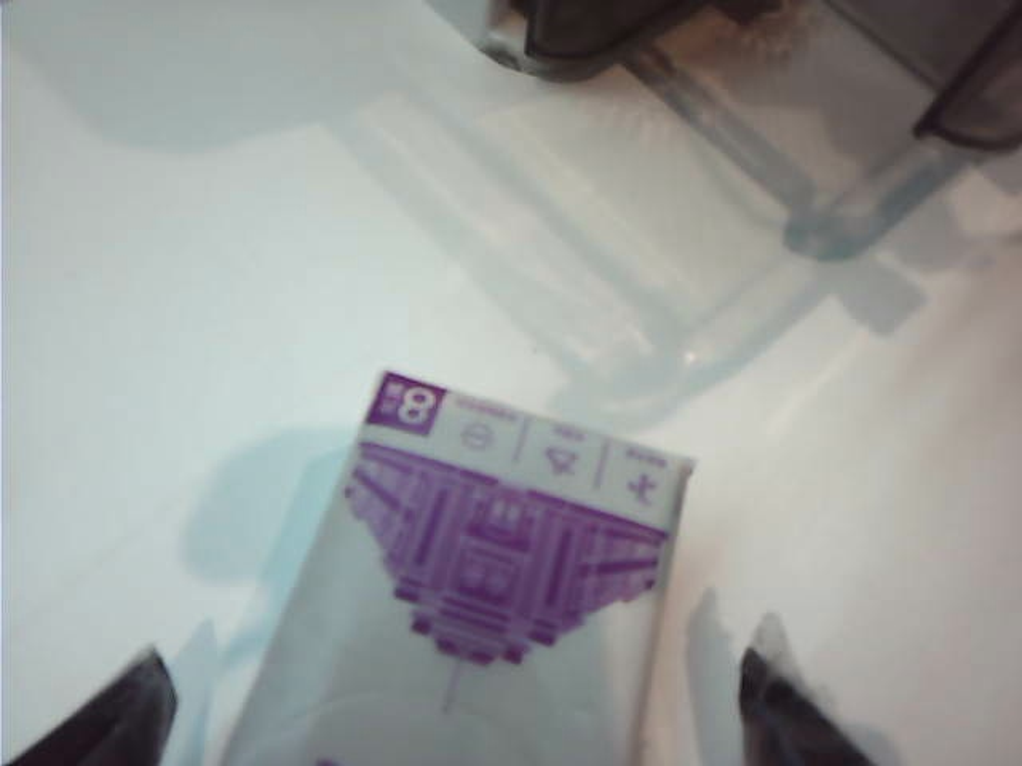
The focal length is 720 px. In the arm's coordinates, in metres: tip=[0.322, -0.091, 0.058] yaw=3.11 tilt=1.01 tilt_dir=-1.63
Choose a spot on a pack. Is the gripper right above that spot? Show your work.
Pack: at (479, 605)
Going straight down, the gripper lands at: (453, 677)
Error right in the picture: about 0.003 m
Error up in the picture: about 0.010 m
Picture right, in the arm's axes = (cos(yaw), sin(yaw)) = (cos(3.11), sin(3.11)) = (-1.000, 0.032)
Picture up, in the arm's axes = (-sin(yaw), cos(yaw)) = (-0.032, -1.000)
Move = error right * picture right + error up * picture up = 0.003 * (-1.000, 0.032) + 0.010 * (-0.032, -1.000) = (-0.003, -0.010) m
New position = tip + move = (0.322, -0.091) + (-0.003, -0.010) = (0.319, -0.101) m
Distance to move = sqrt((-0.003)^2 + (-0.010)^2) = 0.010 m
Lined up (within 0.02 m)? 0.010 < 0.02, so yes
